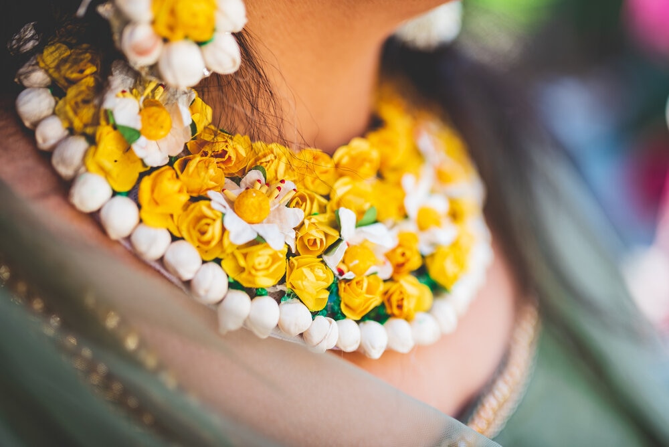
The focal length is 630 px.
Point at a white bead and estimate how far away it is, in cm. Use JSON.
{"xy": [181, 63], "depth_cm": 17.2}
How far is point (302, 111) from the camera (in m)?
0.238
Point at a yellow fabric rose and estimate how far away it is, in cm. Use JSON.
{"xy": [162, 199], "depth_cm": 18.8}
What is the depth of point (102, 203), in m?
0.186
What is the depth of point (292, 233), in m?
0.200
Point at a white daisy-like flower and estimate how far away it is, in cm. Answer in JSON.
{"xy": [258, 210], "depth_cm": 19.4}
